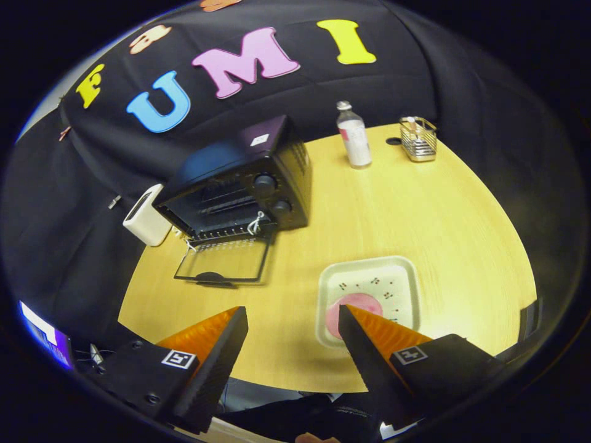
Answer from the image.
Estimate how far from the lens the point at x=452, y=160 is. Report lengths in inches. 14.5in or so.
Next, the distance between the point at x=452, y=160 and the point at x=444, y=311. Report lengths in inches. My estimate is 16.1in.
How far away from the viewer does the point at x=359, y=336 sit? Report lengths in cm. The depth is 9.3cm.
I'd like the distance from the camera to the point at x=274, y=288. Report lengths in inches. That's 13.3in.
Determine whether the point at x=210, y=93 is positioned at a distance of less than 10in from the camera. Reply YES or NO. NO
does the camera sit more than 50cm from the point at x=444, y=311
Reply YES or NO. NO
